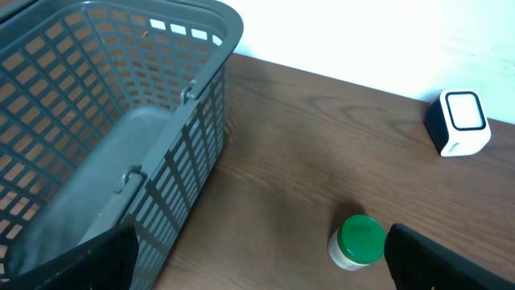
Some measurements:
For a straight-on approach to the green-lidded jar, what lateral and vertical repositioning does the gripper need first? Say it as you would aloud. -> fourteen centimetres right; twenty-two centimetres down
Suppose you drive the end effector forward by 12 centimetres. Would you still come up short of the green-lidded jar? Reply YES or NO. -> YES
